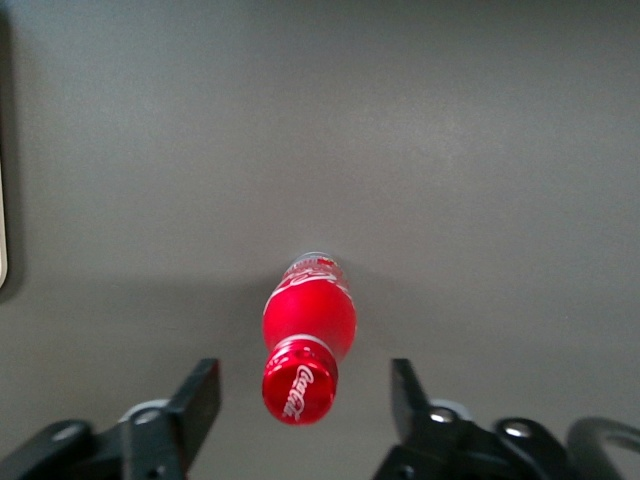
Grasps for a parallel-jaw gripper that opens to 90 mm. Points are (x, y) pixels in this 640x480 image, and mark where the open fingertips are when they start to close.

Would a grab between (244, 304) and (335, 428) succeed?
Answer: Yes

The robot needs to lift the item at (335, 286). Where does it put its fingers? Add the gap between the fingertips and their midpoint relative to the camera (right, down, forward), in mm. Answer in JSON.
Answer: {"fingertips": [[248, 334], [360, 346]], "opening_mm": 50, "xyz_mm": [-9, 45, 172]}

